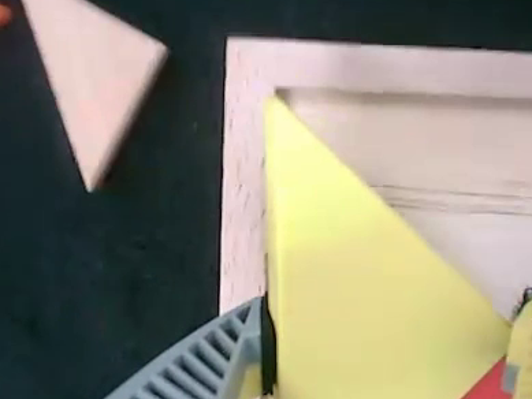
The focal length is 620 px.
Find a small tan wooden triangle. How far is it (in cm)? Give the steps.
Position in the image: (103, 63)
Endpoints: (48, 74), (152, 38)
Size in the image = sqrt((152 - 48)^2 + (74 - 38)^2) = 110 px
Real size ≈ 2.3 cm
Distance from the camera = focal length * real size / size in the image = 620 * 2.3 / 110 = 13.0 cm
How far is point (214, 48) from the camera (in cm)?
12.9
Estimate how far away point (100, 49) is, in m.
0.128
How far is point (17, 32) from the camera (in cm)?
12.8
